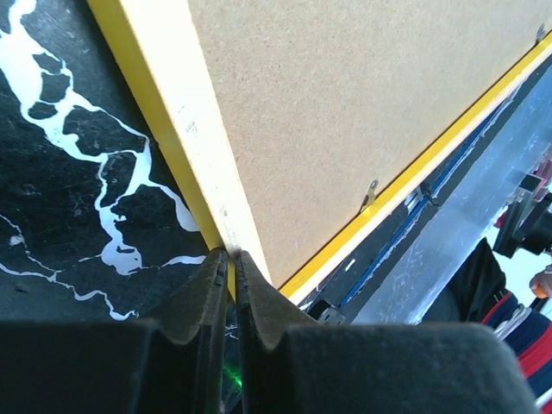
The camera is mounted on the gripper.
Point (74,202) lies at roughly 10.5 centimetres from the camera.
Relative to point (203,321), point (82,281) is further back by 4.5 centimetres.
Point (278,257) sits 19.8 centimetres from the camera.
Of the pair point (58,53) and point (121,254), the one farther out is point (121,254).
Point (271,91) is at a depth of 13.6 centimetres.
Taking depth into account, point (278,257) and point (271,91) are 9.2 centimetres apart.
